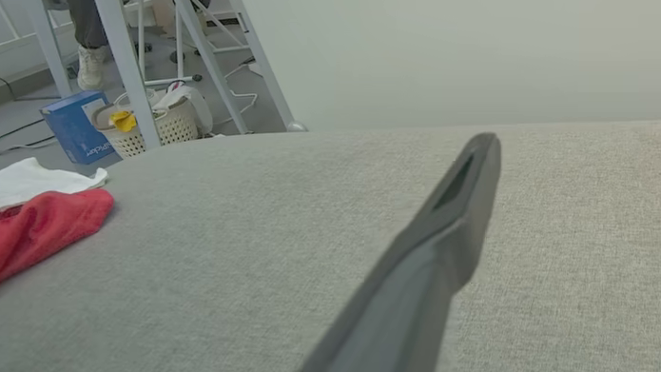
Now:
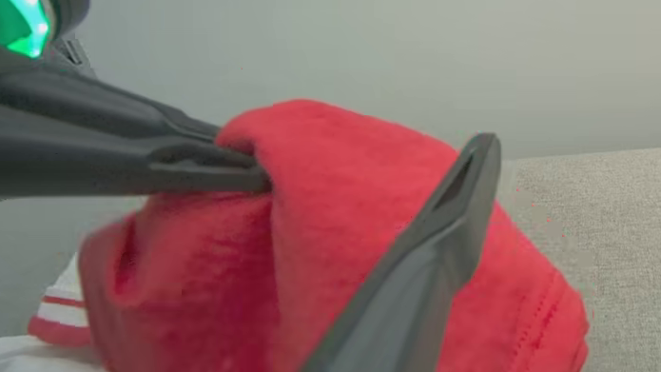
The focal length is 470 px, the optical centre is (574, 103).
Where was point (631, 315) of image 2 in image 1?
out of view
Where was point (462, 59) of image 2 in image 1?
[572, 34]
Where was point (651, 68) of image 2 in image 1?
out of view
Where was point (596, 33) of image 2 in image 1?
out of view
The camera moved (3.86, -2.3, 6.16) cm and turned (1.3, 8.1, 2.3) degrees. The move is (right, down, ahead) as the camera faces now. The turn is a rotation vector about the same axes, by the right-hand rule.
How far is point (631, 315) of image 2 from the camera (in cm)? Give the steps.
Match in image 1: out of view, so can't triangulate
Depth ≈ 24.1 cm
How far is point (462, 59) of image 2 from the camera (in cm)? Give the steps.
Match in image 1: (572, 34)
Lens distortion: small
Corrected for the turn = (572, 34) rotated by (-1.3, -8.1, -2.3) degrees = (503, 46)
Shift in x = 503 - 462 = 41 px
Pixels from centre = 503 - 574 = -71 px
Depth = (focal length * move right - pixels from centre * move ahead) / shift = (470 * 3.86 - (-71) * 6.16) / 41 = (1814.2 - (-437.36)) / 41 = 2251.56 / 41 = 54.9 cm
